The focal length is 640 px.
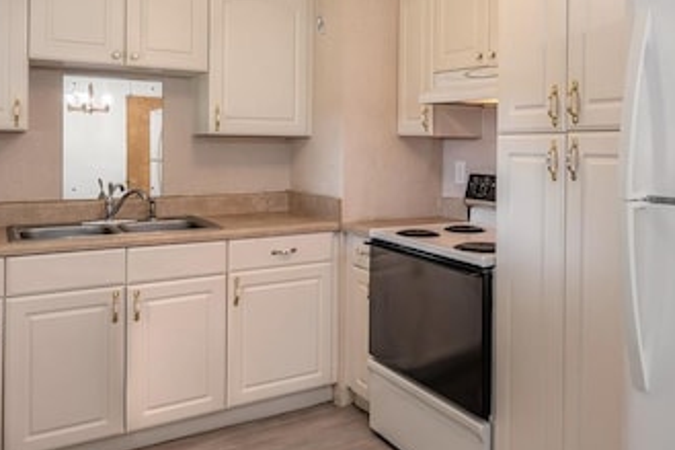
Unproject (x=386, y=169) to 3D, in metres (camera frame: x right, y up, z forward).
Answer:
(0.27, 0.31, 3.47)

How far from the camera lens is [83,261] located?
2.79 meters

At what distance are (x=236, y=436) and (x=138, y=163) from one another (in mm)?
1473

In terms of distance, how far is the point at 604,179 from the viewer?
185 cm

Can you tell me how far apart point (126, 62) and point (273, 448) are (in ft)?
6.31

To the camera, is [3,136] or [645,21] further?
[3,136]

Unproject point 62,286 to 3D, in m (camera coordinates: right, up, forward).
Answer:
(-1.12, -0.24, 2.77)

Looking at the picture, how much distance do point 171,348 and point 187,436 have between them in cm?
44

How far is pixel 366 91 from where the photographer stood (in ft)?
11.0

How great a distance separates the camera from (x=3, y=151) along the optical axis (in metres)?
3.18

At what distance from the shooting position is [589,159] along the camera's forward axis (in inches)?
74.6

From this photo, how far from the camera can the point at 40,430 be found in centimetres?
279

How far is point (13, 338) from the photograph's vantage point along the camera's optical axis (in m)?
2.70

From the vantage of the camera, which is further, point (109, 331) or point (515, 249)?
point (109, 331)

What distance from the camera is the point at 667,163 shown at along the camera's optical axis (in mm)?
1366

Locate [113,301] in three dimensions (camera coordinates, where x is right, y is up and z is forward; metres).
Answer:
(-0.94, -0.31, 2.87)

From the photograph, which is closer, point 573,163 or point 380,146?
point 573,163

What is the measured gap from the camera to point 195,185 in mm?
3649

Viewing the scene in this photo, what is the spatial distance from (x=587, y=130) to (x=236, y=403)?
2112 millimetres

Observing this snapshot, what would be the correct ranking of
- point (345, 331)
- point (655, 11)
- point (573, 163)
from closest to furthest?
point (655, 11) < point (573, 163) < point (345, 331)

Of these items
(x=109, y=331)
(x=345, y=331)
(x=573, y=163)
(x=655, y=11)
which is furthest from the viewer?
(x=345, y=331)

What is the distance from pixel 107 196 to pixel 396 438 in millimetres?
1872

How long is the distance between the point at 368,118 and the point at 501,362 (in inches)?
60.5
